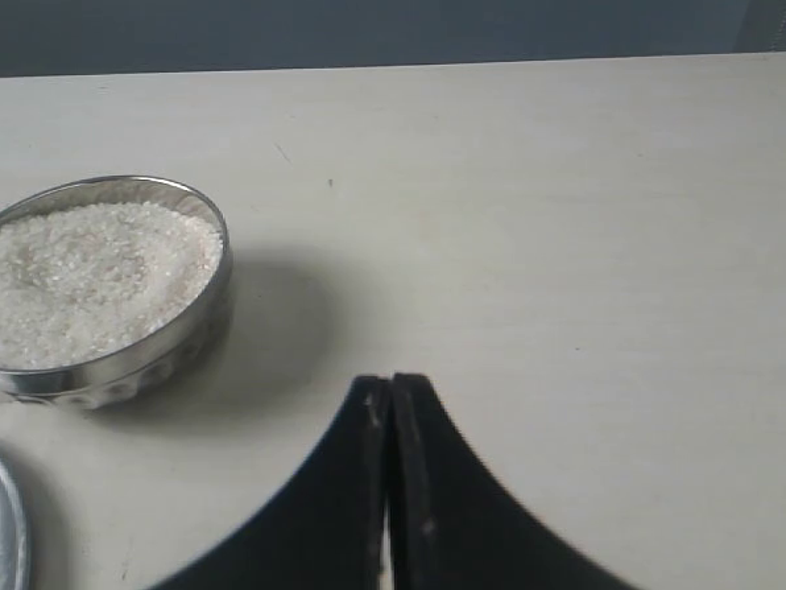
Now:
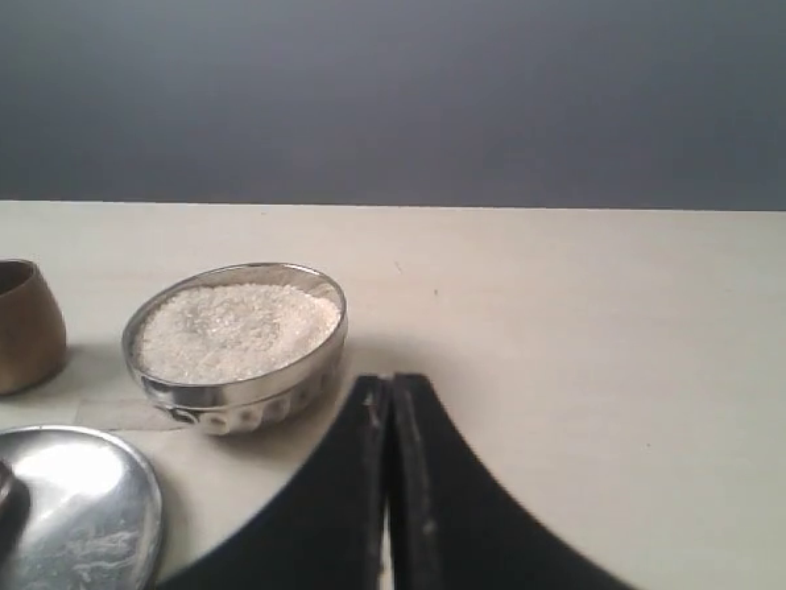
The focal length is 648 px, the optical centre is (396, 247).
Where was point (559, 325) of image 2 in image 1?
[471, 214]
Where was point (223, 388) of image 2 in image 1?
[81, 369]
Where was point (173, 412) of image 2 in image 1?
[17, 397]
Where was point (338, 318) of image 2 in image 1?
[219, 247]
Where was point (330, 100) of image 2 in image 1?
out of view
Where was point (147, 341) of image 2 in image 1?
out of view
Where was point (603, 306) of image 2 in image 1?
[515, 187]
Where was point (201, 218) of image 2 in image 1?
[19, 98]
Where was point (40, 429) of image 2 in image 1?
out of view
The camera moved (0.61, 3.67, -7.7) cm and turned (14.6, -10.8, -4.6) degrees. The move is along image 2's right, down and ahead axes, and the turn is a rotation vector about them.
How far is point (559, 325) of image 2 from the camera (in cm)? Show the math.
Same point in image 1: (471, 214)
Lens distortion: small
Without the rotation = (471, 214) rotated by (-14.6, 10.8, 4.6) degrees = (598, 395)
Shift in y = 395 - 325 = 70 px
Pixels from centre = 395 - 247 = 148 px
Depth = (focal length · move down - pixels from centre · move ahead) / shift = (648 · 3.67 - 148 · (-7.7)) / 70 = (2378.16 - (-1139.6)) / 70 = 3517.76 / 70 = 50.3 cm
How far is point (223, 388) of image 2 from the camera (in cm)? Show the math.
Same point in image 1: (81, 369)
Lens distortion: small
Without the rotation = (81, 369) rotated by (-14.6, 10.8, 4.6) degrees = (188, 515)
Shift in y = 515 - 388 = 127 px
Pixels from centre = 515 - 247 = 268 px
Depth = (focal length · move down - pixels from centre · move ahead) / shift = (648 · 3.67 - 268 · (-7.7)) / 127 = (2378.16 - (-2063.6)) / 127 = 4441.76 / 127 = 35.0 cm
